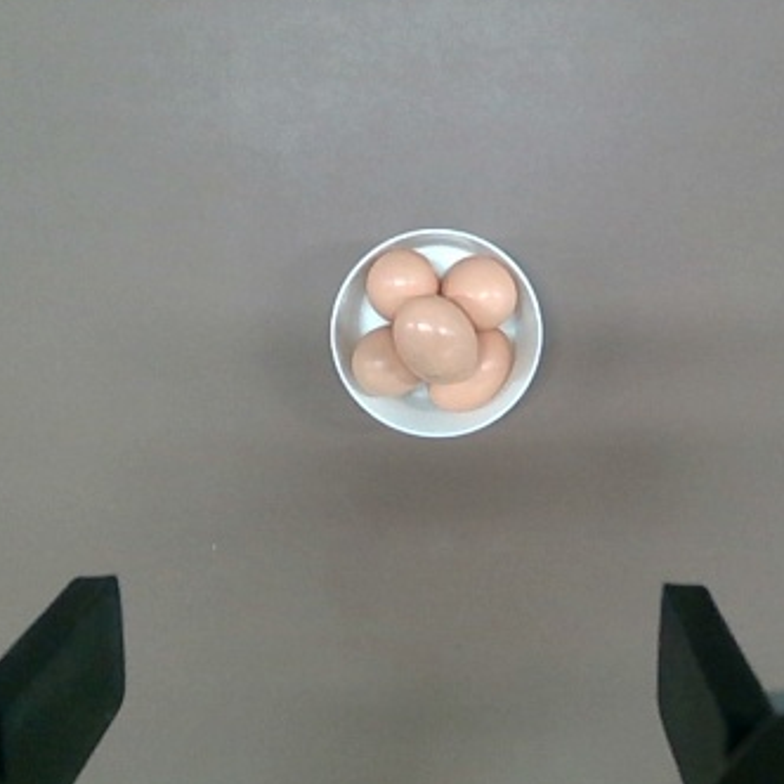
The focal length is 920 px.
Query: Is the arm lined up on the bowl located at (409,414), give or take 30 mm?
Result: No.
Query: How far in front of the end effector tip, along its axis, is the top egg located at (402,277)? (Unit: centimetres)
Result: Approximately 35.2 cm.
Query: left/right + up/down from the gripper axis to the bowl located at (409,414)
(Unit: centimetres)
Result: 1.5 cm to the left / 6.6 cm down.
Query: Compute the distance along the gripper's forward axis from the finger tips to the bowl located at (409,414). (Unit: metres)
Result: Approximately 0.363 m.
